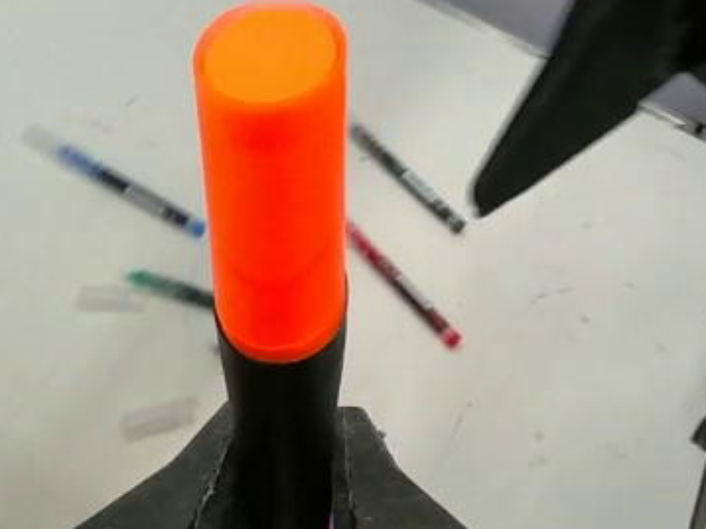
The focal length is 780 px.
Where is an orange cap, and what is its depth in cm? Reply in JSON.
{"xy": [271, 60], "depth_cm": 7.5}
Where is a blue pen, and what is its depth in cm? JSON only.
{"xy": [44, 141], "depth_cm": 52.7}
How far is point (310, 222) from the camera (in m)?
0.085
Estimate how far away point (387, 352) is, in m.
0.498
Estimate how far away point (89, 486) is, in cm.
42.4
